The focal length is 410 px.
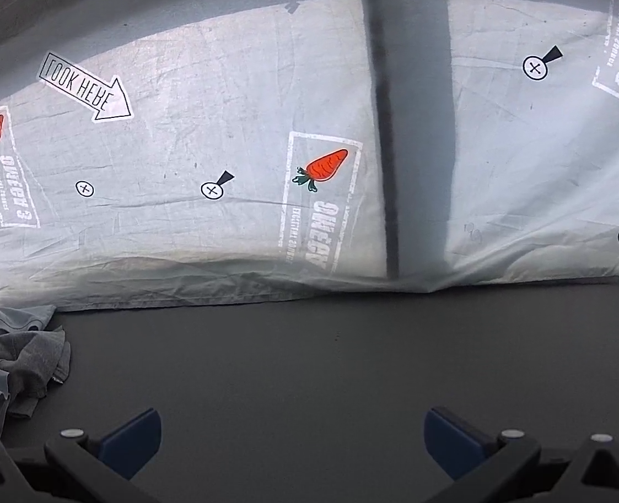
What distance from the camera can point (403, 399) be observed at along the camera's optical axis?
378 millimetres

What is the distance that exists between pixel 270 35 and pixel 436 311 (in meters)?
0.368

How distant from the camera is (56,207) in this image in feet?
1.743

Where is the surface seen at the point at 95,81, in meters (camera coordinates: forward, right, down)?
(0.415, -0.251, -0.213)

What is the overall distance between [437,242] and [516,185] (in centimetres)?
12.4

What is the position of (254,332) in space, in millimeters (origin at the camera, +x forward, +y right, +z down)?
(496, -68, 99)

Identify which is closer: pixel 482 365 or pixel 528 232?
pixel 482 365

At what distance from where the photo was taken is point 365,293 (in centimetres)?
53.4

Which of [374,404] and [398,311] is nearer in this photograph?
[374,404]

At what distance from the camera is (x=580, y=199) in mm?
444

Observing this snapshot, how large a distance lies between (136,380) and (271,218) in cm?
26.2

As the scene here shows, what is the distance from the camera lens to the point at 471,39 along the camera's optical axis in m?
0.362

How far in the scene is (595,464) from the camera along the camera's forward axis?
6.6 centimetres

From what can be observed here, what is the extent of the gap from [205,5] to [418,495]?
506 mm

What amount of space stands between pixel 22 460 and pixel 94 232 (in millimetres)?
560

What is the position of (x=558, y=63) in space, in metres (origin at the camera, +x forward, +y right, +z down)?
(0.358, 0.270, -0.217)

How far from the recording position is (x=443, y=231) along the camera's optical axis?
1.614 feet

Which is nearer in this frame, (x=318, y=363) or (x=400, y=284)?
(x=318, y=363)

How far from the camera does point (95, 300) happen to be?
59.4 centimetres

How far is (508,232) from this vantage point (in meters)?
0.485

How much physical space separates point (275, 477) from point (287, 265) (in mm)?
295
